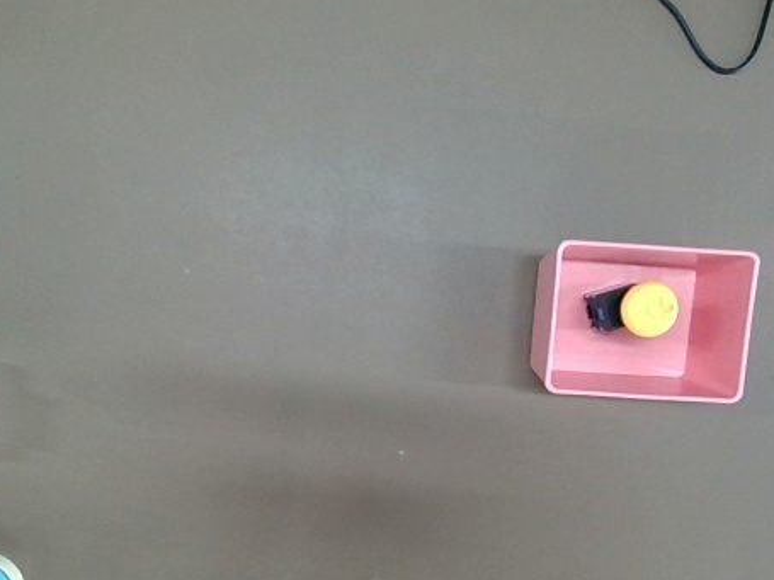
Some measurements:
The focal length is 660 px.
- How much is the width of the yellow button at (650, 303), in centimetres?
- 3.9 cm.
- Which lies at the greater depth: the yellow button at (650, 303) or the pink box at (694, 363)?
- The pink box.
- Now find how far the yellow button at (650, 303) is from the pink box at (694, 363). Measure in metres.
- 0.111 m.
